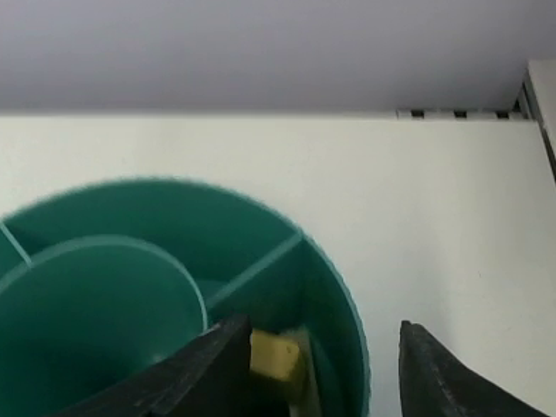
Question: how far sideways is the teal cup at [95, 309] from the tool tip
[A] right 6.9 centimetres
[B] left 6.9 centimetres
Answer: [B]

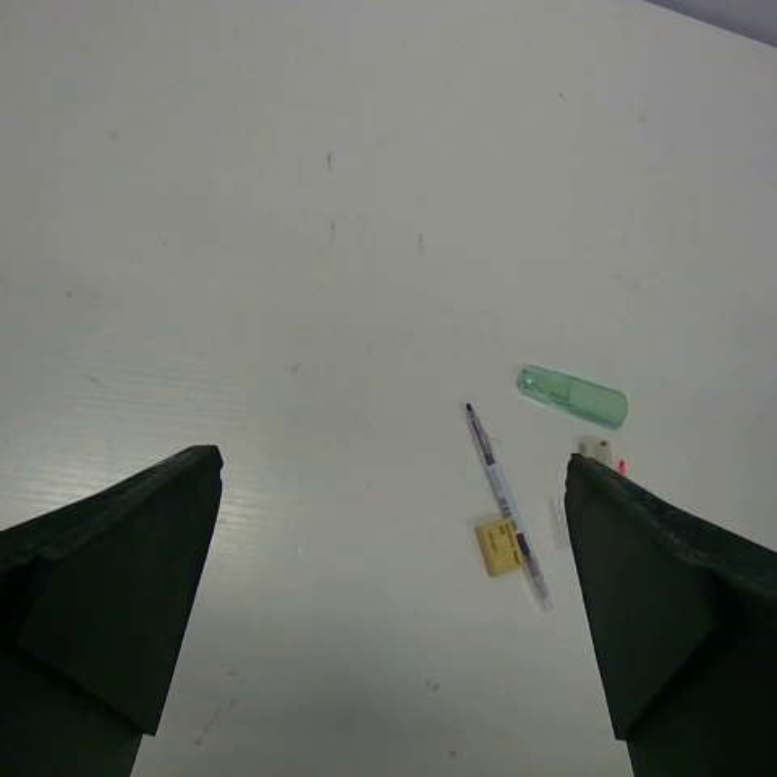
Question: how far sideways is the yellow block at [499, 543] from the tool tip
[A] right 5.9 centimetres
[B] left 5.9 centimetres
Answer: [A]

